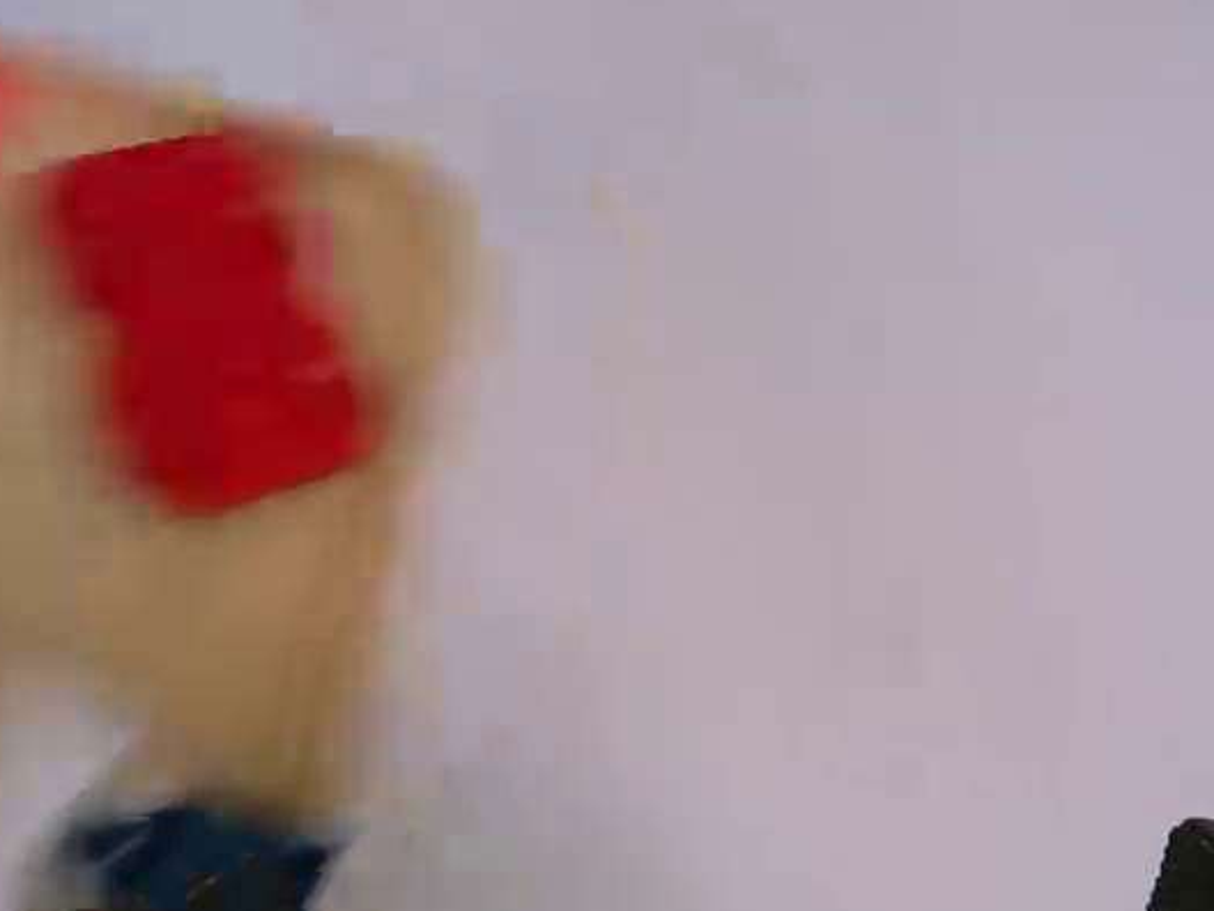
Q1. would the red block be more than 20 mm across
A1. yes

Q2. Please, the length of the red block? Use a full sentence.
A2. End to end, the red block spans about 98 mm.

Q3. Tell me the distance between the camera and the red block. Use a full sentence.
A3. The estimated depth of the red block from the camera is 226 mm.

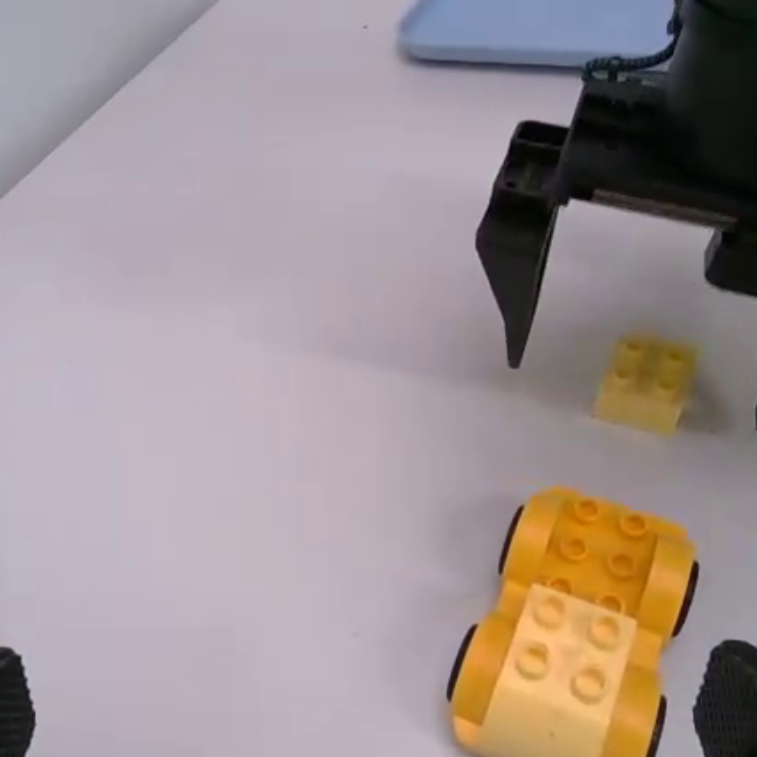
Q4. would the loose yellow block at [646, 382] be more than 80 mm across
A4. no

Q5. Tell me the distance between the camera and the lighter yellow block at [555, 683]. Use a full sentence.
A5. The estimated depth of the lighter yellow block at [555, 683] from the camera is 191 mm.

